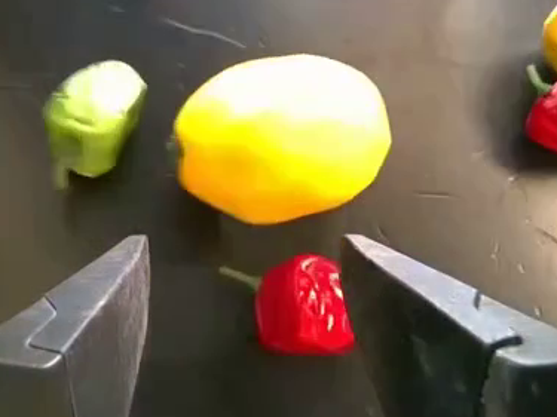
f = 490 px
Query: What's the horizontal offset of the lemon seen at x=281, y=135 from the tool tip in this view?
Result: Measured left/right from the fingertips, the lemon seen at x=281, y=135 sits 8 millimeters to the right.
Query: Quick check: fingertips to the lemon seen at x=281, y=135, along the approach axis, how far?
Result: Along where the gripper points, the separation between its tips and the lemon seen at x=281, y=135 is 25 millimeters.
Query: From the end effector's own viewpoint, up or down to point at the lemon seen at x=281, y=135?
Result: To point right at the lemon seen at x=281, y=135, the image-frame shift for the gripper is up.
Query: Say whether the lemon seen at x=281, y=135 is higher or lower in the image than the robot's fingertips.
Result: The lemon seen at x=281, y=135 is higher in the image.
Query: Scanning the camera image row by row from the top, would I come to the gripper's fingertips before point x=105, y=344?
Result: Yes.
